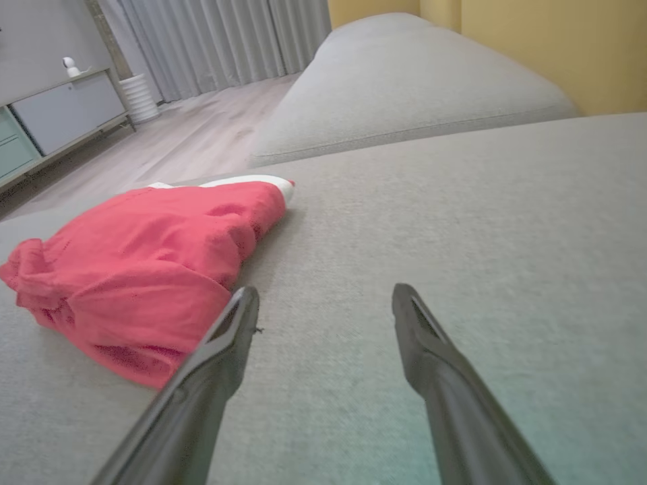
Tell me the distance between pixel (608,286) and the garment at (147,269). Roughly is fine.
Answer: Around 0.23 m.
whats closer to the camera pixel (465,244) or the garment at (147,269)
Answer: The garment at (147,269).
Next: pixel (260,436) or pixel (608,286), which is closer to the camera?
Answer: Pixel (260,436).
What's nearer the camera in this picture, pixel (528,248) or pixel (495,155)?
Answer: Pixel (528,248).
Estimate the camera's range to pixel (112,64). Roughly is fine.
Answer: Around 2.95 m.
What's the distance to pixel (17,370) from the camera position? Roughly is fine.
Answer: Around 0.20 m.
